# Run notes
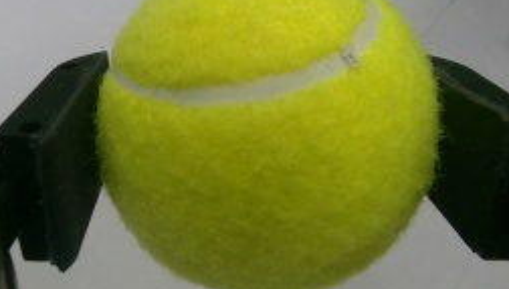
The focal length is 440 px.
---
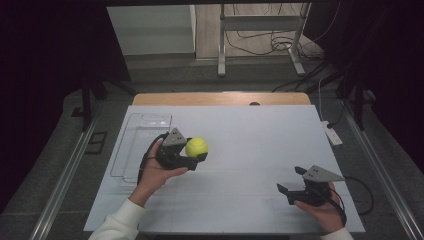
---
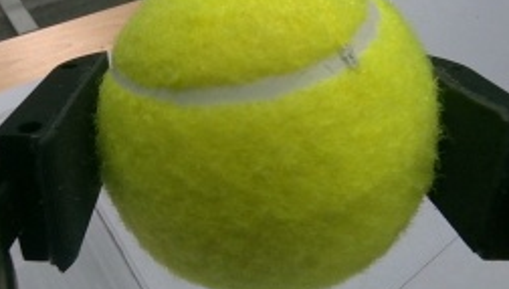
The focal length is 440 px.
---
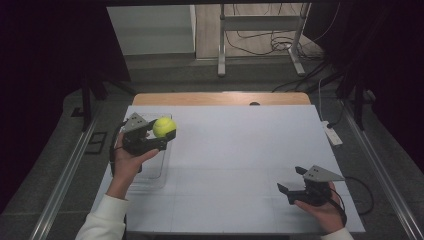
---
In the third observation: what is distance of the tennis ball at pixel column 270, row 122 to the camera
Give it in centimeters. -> 7.1 cm
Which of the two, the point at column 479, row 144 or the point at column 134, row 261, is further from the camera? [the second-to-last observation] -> The point at column 134, row 261
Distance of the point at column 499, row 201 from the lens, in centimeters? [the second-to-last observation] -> 8.4 cm
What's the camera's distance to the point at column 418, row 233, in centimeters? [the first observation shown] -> 23.9 cm
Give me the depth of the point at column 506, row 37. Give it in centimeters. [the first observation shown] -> 33.5 cm
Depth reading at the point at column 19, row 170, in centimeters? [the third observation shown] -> 7.4 cm
